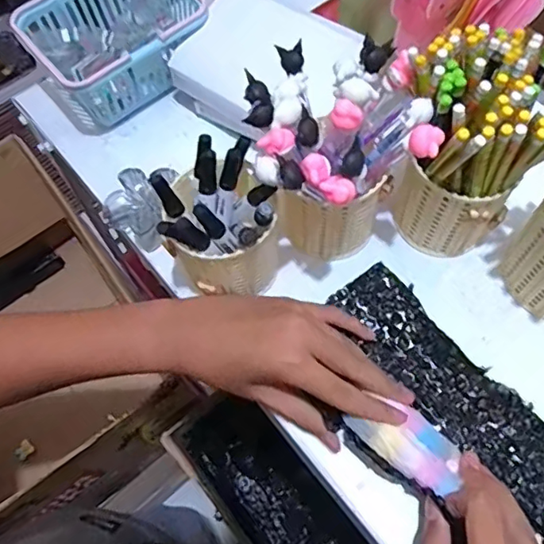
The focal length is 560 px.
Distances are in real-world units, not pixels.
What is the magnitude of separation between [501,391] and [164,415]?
0.395m

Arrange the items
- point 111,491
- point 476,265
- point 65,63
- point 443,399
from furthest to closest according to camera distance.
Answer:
point 111,491 > point 65,63 > point 476,265 > point 443,399

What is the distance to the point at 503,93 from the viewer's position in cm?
33.6

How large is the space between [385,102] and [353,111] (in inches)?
3.39

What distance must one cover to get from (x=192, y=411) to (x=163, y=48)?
42.6 centimetres

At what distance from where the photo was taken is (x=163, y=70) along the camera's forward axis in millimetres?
541

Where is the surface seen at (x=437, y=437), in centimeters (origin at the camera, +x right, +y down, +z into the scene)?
(11.8, 11.6, 40.8)

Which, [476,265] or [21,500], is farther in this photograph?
[21,500]

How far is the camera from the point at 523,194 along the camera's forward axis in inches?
19.51

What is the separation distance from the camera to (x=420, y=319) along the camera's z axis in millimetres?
452

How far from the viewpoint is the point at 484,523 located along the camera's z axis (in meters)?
0.334

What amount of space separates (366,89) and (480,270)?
0.211m

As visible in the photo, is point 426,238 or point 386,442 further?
point 426,238

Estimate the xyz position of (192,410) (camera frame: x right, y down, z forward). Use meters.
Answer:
(-0.097, 0.167, 0.701)

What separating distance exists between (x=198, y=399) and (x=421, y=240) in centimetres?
36.0

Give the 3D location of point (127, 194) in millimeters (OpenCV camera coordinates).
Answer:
(-127, -68, 485)

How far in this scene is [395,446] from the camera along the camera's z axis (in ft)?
1.296

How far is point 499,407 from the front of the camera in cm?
42.9

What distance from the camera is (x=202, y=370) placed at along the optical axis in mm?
400

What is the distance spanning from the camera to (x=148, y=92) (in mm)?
554

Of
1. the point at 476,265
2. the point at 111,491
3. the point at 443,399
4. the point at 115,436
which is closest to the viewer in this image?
the point at 443,399

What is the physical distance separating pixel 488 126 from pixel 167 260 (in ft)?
0.956

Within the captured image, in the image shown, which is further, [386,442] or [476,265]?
[476,265]
